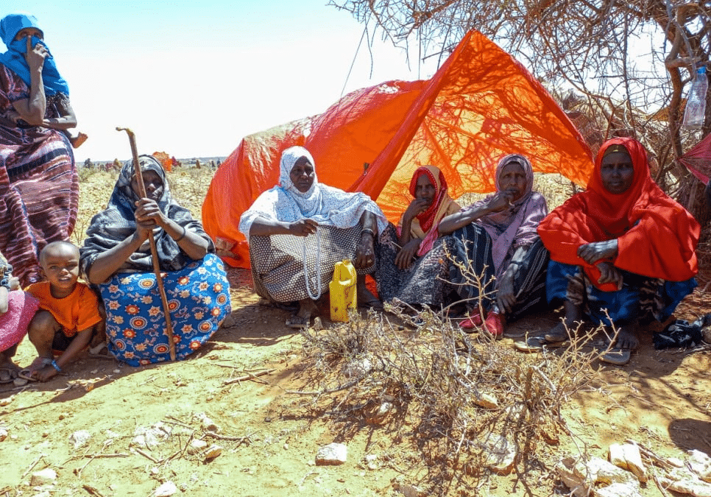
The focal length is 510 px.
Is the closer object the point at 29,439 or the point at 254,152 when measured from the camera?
the point at 29,439

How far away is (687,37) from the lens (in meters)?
3.88

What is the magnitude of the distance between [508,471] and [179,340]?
206 cm

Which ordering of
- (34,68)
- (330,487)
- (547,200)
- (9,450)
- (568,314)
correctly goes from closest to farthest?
(330,487) < (9,450) < (568,314) < (34,68) < (547,200)

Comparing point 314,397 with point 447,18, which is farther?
point 447,18

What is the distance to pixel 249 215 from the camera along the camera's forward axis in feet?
11.7

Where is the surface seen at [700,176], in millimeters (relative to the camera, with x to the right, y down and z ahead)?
(2311, -483, 3396)

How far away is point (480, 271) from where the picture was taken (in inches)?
136

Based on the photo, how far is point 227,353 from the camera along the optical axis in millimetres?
3154

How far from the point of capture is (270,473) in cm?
195

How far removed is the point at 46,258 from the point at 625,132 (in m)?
4.38

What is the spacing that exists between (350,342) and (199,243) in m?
1.11

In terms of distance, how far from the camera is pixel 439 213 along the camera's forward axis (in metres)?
3.85

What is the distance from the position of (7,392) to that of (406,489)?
90.9 inches

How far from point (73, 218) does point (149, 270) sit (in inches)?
50.1

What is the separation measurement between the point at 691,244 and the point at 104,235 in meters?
3.36

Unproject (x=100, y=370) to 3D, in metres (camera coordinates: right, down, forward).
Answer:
(-1.51, 0.73, 3.01)

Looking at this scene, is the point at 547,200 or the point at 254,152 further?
the point at 547,200

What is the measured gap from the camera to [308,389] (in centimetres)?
254

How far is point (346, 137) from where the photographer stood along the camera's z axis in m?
5.06

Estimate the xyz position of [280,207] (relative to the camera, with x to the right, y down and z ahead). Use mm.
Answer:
(-548, -302, 3719)

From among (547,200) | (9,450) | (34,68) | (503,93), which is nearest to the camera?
(9,450)

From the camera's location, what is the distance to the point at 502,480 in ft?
6.02
